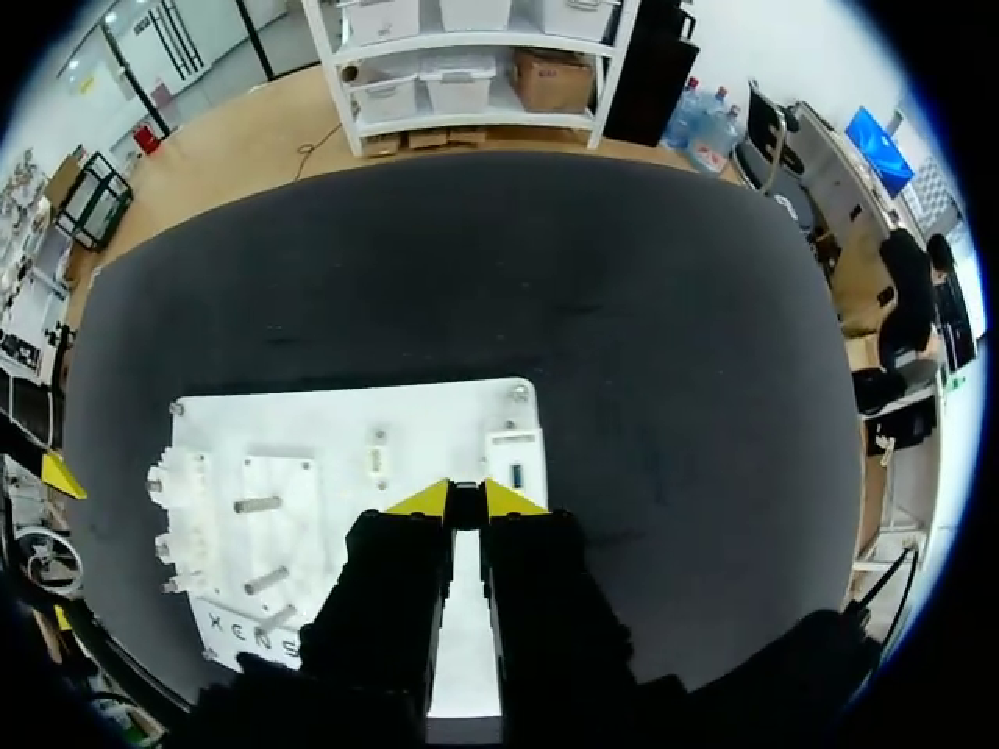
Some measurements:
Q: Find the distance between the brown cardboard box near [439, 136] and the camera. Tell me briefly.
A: It's 45.1 inches away.
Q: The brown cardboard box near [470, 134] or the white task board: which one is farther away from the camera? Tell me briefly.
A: It's the brown cardboard box.
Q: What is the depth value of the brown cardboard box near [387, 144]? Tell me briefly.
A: About 44.9 inches from the camera.
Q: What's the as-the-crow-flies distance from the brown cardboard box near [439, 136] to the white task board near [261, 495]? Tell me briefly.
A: Roughly 56.5 inches in a straight line.
